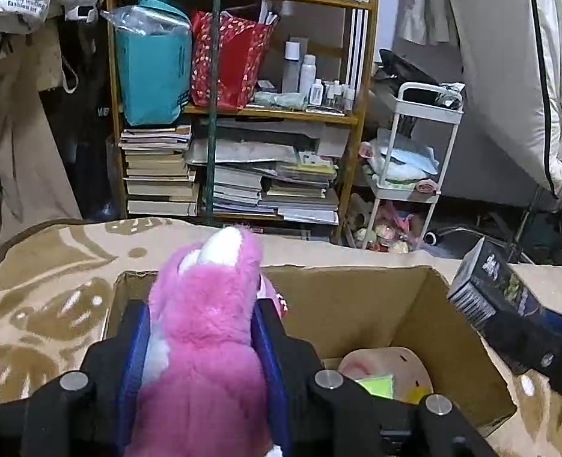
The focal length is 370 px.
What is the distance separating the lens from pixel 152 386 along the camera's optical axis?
0.275 feet

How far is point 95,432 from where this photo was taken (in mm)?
60

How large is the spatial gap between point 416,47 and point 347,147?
458 mm

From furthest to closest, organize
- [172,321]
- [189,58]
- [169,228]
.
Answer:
[189,58] → [169,228] → [172,321]

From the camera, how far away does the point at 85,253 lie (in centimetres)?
42.9

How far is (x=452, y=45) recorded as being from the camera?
100.8 cm

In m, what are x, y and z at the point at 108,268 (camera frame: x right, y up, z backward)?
(-0.202, -0.049, -0.403)

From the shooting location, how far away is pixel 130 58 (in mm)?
772

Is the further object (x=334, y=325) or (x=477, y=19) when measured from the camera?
(x=477, y=19)

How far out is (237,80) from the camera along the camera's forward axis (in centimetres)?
90.4

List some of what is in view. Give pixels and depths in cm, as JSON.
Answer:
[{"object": "pink plush bear", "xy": [199, 377], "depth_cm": 8.6}, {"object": "crowded wooden shelf", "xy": [241, 111], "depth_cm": 94.8}, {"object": "white trolley", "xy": [416, 160], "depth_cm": 98.4}, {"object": "open cardboard box", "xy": [361, 297], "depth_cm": 28.6}]

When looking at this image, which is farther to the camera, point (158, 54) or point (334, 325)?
point (158, 54)

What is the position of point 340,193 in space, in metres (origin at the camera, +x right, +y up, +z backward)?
(0.190, 0.107, -1.162)

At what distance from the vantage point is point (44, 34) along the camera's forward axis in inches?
28.16

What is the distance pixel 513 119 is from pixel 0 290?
3.548 feet

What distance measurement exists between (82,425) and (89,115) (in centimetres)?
108.7

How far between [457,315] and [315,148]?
36.19 inches

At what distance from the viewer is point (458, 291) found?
0.168 metres
